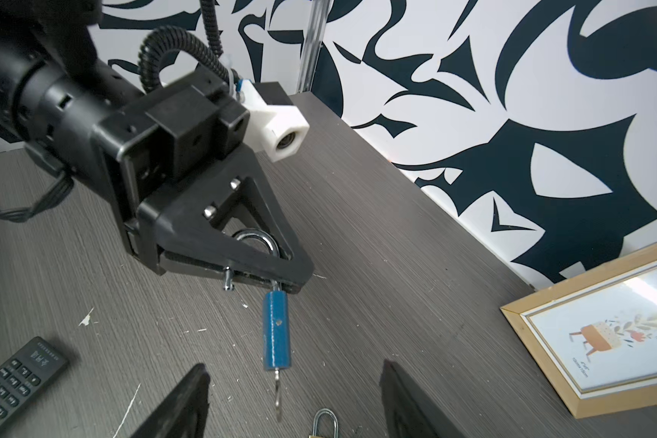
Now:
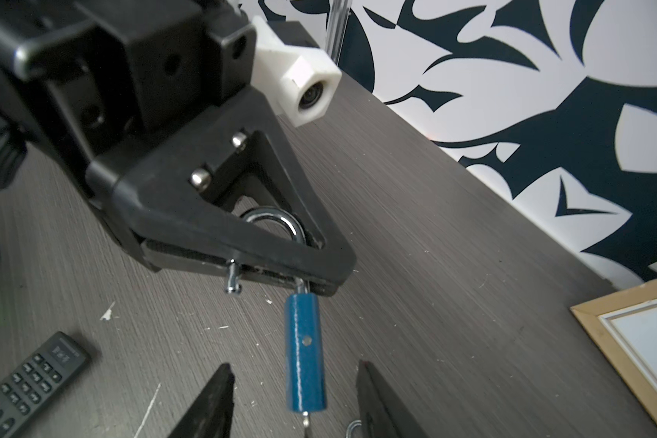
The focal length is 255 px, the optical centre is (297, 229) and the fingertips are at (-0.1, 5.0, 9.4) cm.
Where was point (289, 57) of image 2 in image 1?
[270, 114]
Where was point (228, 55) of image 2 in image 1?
[231, 131]
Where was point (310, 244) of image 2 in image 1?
[282, 256]
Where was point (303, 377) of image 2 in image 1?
[276, 345]
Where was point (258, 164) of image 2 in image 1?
[247, 198]
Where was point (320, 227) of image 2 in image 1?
[289, 245]
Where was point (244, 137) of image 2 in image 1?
[239, 182]
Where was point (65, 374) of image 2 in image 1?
[44, 377]
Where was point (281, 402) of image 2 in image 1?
[255, 396]
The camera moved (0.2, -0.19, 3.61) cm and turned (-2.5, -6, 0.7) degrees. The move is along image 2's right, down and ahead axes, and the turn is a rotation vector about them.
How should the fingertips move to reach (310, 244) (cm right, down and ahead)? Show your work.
Match in image 1: (282, 256)
Lens distortion: small
Without the rotation = (282, 256) rotated by (2.5, 6, -0.7) degrees = (309, 245)
Shift in x = 309 - 310 = -1 px, too small to triangulate
Estimated depth ≈ 10.7 cm
Right of the camera = (x - centre x) · depth / focal length = (310 - 297) · 10.7 / 255 = 0.5 cm
Down from the camera = (y - centre y) · depth / focal length = (244 - 229) · 10.7 / 255 = 0.6 cm
From the fingertips = (right, down, depth) - fingertips = (0.5, 0.6, 10.7) - (-0.1, 5.0, 9.4) = (0.6, -4.4, 1.3) cm
Between the fingers? no
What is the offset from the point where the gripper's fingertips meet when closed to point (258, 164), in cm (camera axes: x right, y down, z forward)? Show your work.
Match in image 1: (247, 198)
Lens distortion: small, but non-square pixels can throw off triangulation
Estimated depth ≈ 11.1 cm
Right of the camera ≈ -1.7 cm
Down from the camera ≈ -2.6 cm
From the fingertips = (right, down, depth) - fingertips = (-1.7, -2.6, 11.1) - (-0.1, 5.0, 9.4) = (-1.6, -7.6, 1.7) cm
Between the fingers? no
